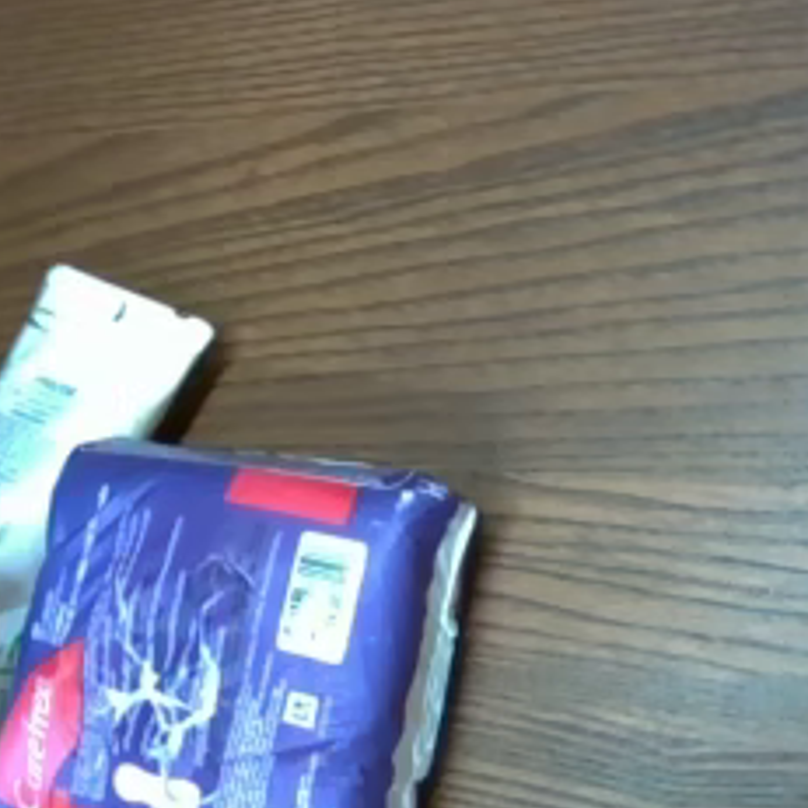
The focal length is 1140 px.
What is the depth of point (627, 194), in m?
0.342
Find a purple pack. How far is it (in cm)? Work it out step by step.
Pixel: (211, 760)
Opposite edges: (22, 641), (437, 724)
Size in pixels = sqrt((437 - 22)**2 + (724 - 641)**2) = 423 px
Real size ~ 12.4 cm
Depth = focal length * real size / size in pixels = 1140 * 12.4 / 423 = 33.4 cm
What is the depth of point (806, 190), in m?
0.323
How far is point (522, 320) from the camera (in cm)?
35.1
